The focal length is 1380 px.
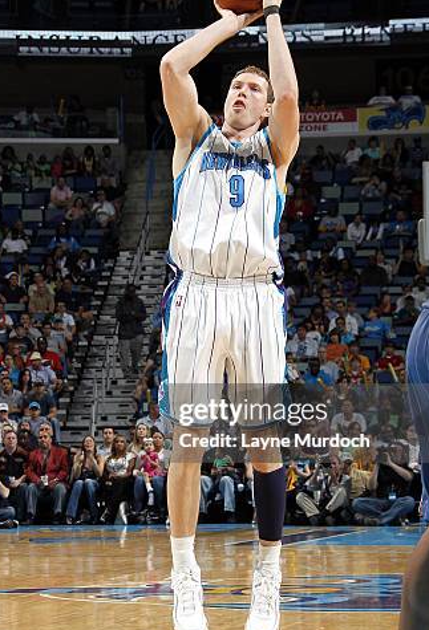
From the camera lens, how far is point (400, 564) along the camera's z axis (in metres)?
11.1

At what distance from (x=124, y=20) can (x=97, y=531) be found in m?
13.6

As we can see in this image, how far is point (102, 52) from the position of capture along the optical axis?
25979 millimetres

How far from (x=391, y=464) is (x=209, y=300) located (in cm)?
949

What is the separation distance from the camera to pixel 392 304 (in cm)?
2100

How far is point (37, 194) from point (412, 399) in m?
21.4

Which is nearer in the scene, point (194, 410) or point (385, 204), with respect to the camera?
point (194, 410)

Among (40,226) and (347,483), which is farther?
(40,226)

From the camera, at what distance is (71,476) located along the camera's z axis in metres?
16.0

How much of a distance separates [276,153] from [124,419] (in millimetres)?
14175

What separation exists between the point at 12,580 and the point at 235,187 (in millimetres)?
5736

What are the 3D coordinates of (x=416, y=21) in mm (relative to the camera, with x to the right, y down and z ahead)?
(3692, -5367, 25070)

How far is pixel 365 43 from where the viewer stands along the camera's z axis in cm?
2532

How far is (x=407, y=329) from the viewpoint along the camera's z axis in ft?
66.1

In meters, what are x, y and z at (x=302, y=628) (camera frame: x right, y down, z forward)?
(0.46, 1.64, 7.25)

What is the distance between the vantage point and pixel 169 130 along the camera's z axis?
28.4m

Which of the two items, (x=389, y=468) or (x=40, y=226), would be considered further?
(x=40, y=226)

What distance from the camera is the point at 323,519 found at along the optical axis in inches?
601

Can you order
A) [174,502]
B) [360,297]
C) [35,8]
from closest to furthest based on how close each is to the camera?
[174,502] → [360,297] → [35,8]

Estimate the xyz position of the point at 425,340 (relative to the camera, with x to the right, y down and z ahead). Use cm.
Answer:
(60, 7, 394)

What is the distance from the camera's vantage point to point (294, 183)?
2469 cm

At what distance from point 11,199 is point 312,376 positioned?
28.6 ft

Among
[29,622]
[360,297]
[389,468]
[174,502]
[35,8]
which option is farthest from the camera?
[35,8]
